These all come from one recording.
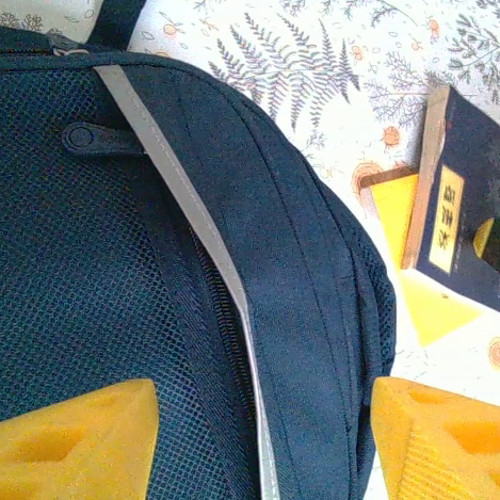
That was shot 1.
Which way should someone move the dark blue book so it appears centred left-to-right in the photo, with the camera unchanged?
left
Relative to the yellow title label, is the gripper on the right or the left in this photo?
left
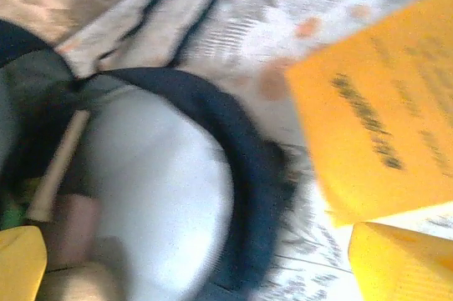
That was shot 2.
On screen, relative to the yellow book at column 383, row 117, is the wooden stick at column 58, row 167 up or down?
down
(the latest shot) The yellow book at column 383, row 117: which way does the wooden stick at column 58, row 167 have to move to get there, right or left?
right
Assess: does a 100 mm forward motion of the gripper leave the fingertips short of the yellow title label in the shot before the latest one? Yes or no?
Yes.
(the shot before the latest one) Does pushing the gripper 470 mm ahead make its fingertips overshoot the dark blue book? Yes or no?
Yes.
